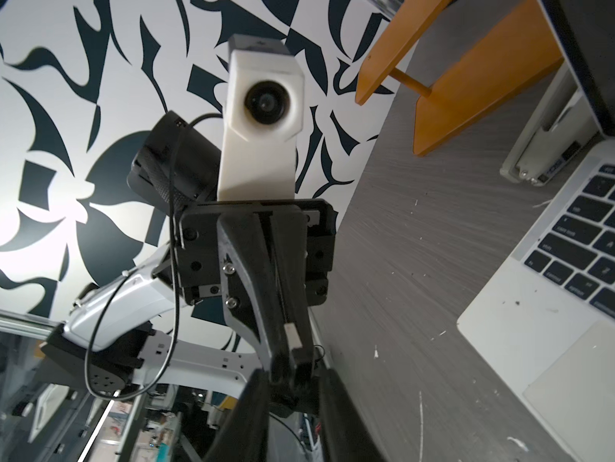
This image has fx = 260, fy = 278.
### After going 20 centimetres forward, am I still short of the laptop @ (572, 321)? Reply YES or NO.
NO.

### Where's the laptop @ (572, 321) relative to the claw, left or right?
Right.

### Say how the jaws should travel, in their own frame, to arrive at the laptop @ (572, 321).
Right by 22.6 centimetres, down by 6.9 centimetres and forward by 10.0 centimetres.

